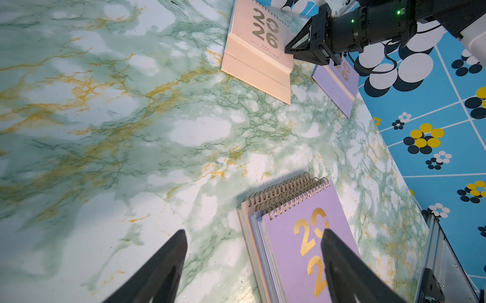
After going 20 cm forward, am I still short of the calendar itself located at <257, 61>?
Yep
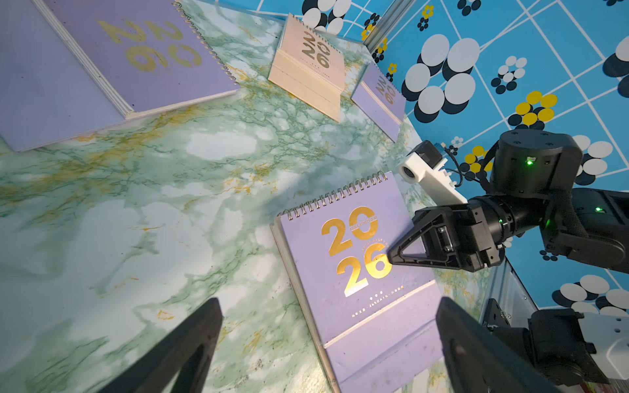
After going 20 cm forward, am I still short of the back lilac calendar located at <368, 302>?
Nope
